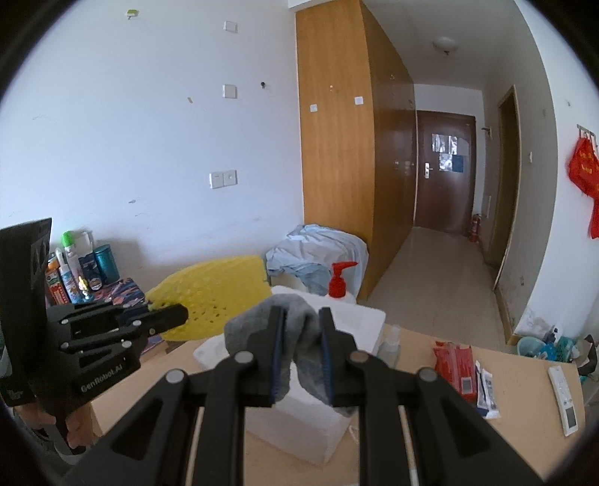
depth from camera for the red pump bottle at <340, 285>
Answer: ~14 inches
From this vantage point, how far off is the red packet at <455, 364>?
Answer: ~11 inches
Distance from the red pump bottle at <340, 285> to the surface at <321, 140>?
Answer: ~58 inches
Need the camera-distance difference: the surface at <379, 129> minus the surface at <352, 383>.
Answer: ~51 inches
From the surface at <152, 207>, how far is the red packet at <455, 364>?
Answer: ~46 inches
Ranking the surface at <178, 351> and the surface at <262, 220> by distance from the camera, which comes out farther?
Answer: the surface at <262, 220>
